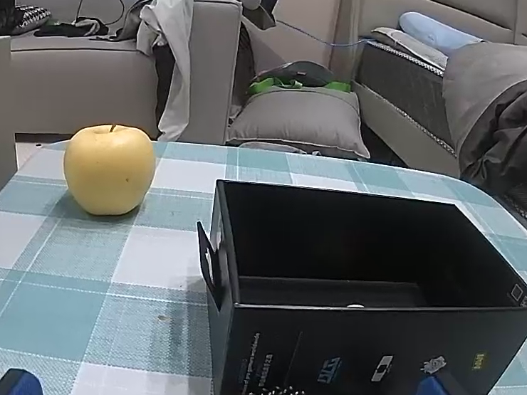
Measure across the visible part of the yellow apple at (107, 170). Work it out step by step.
Real size: about 7.2 cm
Edge pixels: (63, 170), (154, 170)
Apparent size = 154 - 63 = 91 px
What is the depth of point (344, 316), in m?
0.18
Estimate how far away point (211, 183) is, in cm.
43.1
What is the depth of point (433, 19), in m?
1.62
